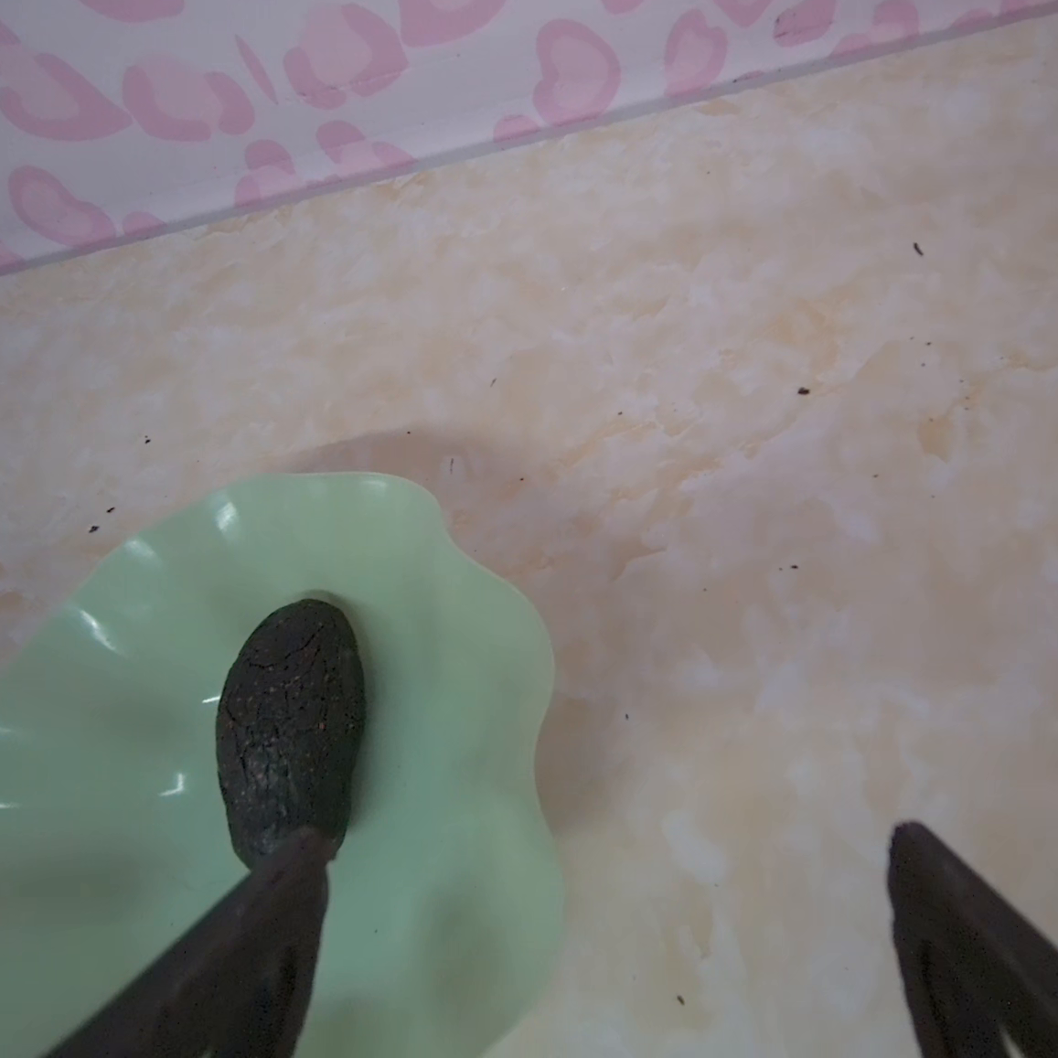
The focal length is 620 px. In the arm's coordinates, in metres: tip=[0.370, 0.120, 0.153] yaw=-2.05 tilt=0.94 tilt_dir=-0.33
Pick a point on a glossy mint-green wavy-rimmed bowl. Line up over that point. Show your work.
Glossy mint-green wavy-rimmed bowl: at (43, 721)
Where the gripper would land: (674, 846)
Offset right in the picture ≈ -0.228 m
Offset up in the picture ≈ 0.039 m
Picture right, in the arm's axes = (cos(yaw), sin(yaw)) = (cos(-2.05), sin(-2.05)) = (-0.461, -0.887)
Picture up, in the arm's axes = (-sin(yaw), cos(yaw)) = (0.887, -0.461)
Move = offset right * picture right + offset up * picture up = -0.228 * (-0.461, -0.887) + 0.039 * (0.887, -0.461) = (0.140, 0.184) m
Goal = tip + move = (0.370, 0.120) + (0.140, 0.184) = (0.510, 0.304) m
Length of the move = sqrt(0.140^2 + 0.184^2) = 0.231 m
Lined up before moving (within 0.02 m)? 0.231 >= 0.02, so no
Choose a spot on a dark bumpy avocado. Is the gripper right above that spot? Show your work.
Dark bumpy avocado: at (290, 702)
Where the gripper would land: (674, 846)
Offset right in the picture ≈ -0.129 m
Offset up in the picture ≈ 0.043 m
Picture right, in the arm's axes = (cos(yaw), sin(yaw)) = (cos(-2.05), sin(-2.05)) = (-0.461, -0.887)
Picture up, in the arm's axes = (-sin(yaw), cos(yaw)) = (0.887, -0.461)
Move = offset right * picture right + offset up * picture up = -0.129 * (-0.461, -0.887) + 0.043 * (0.887, -0.461) = (0.098, 0.095) m
Goal = tip + move = (0.370, 0.120) + (0.098, 0.095) = (0.468, 0.215) m
Length of the move = sqrt(0.098^2 + 0.095^2) = 0.136 m
Lined up (within 0.02 m)? 0.136 >= 0.02, so no
